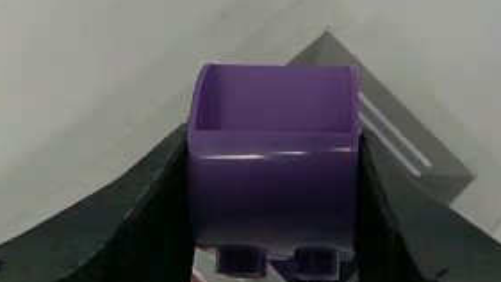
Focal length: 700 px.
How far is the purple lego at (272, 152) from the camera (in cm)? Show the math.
Actual size ~ 3.8 cm
Edge pixels: (271, 258), (274, 66)
Size in pixels = sqrt((274 - 271)**2 + (258 - 66)**2) = 192 px
Distance from the camera = focal length * actual size / size in pixels = 700 * 3.8 / 192 = 13.9 cm
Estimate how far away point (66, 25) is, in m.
0.378
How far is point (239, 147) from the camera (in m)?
0.126
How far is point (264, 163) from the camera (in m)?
0.125
